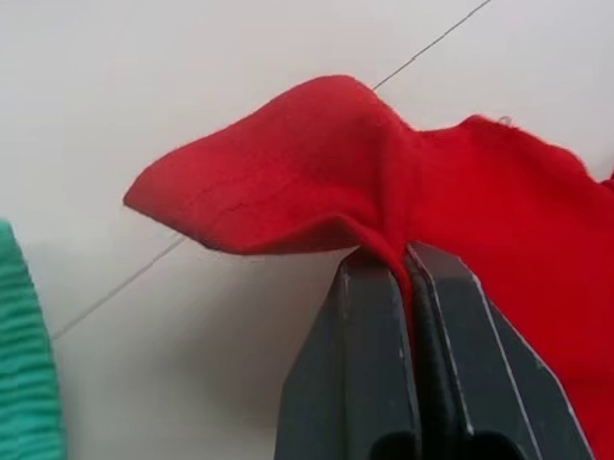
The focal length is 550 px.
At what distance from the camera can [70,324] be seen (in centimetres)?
14.7

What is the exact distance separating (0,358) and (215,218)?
6.3 centimetres

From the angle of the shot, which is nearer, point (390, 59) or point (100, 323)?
point (100, 323)

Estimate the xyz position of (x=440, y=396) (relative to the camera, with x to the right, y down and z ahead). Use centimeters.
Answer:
(1.5, 1.8, 6.1)

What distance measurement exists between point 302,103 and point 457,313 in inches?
2.32

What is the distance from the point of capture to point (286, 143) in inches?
4.17

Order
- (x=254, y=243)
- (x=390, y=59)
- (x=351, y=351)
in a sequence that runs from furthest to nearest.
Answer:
(x=390, y=59) > (x=254, y=243) > (x=351, y=351)

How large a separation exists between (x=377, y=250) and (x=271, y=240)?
0.022 meters

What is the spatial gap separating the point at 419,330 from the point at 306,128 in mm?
51

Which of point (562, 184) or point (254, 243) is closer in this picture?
point (254, 243)

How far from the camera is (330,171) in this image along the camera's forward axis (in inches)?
4.00

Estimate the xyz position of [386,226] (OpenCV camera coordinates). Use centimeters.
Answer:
(1.3, -0.1, 9.1)

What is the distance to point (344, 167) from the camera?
10.2 centimetres

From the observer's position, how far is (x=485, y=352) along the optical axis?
63mm

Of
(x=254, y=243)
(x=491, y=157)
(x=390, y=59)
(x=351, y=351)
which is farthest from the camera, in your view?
(x=390, y=59)

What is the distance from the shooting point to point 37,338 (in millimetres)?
125

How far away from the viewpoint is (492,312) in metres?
0.068

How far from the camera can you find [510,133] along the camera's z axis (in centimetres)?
14.1

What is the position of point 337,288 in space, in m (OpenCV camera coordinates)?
(0.004, 0.008, 0.075)

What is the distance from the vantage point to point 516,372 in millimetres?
61

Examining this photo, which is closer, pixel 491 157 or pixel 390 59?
pixel 491 157
